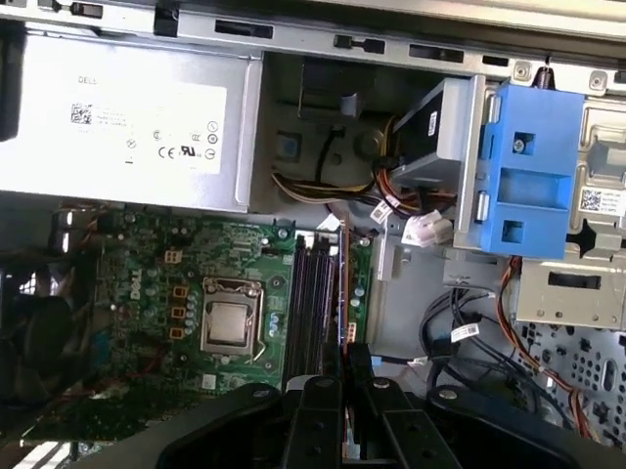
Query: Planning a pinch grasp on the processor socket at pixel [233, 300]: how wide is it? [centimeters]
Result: 4.9 centimeters
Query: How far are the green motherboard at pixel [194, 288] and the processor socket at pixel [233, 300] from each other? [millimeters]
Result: 36 millimeters
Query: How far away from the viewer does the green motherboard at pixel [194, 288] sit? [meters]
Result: 0.337 meters
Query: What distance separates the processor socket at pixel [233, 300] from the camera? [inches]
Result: 13.2 inches
